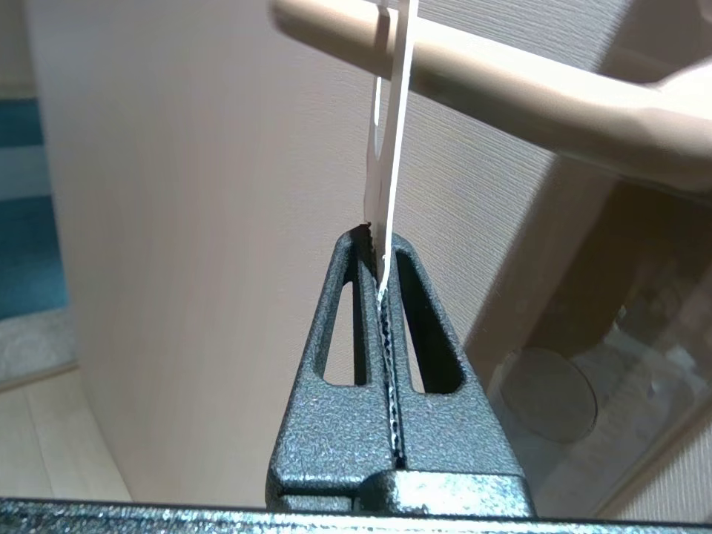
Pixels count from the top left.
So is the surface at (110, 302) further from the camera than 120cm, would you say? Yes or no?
no
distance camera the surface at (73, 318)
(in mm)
1005mm.
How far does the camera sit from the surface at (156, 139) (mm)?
430mm, roughly.
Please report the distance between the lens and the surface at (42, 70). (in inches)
It's 27.7in away.
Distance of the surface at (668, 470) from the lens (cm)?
Depth: 16.3cm.
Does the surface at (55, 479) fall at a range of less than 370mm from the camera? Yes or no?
no
